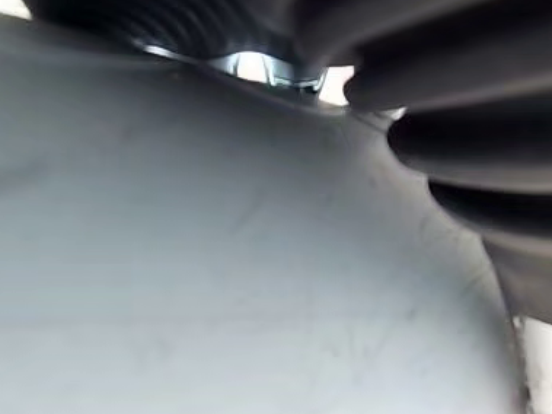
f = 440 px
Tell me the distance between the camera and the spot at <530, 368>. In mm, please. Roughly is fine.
~67 mm

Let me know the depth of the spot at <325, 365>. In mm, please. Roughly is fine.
~68 mm

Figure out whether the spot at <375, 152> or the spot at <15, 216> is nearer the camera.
the spot at <15, 216>

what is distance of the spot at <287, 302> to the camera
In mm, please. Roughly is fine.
~68 mm

